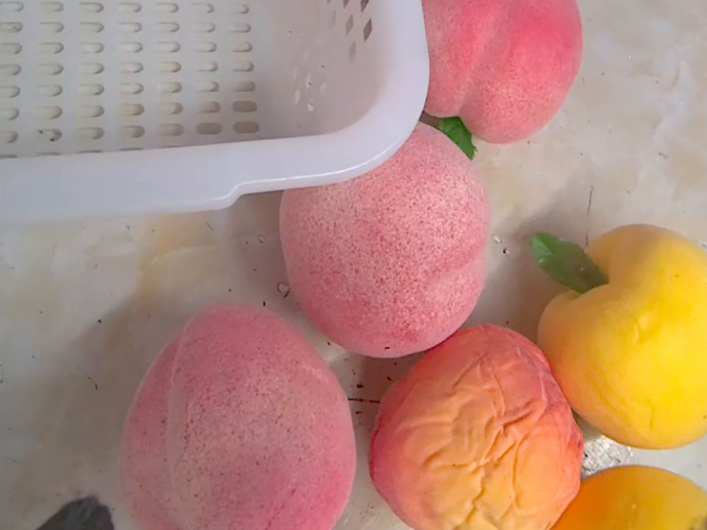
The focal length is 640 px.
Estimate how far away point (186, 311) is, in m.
0.26
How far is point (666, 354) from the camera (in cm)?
22.7
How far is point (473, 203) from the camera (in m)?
0.22
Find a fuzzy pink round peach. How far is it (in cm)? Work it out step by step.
Position in the image: (387, 232)
Opposite edges: (298, 300), (487, 204)
Size in pixels = √((487 - 298)² + (300 - 204)²) = 212 px
Actual size ≈ 7.3 cm
Depth = focal length × actual size / size in pixels = 640 × 7.3 / 212 = 22.0 cm
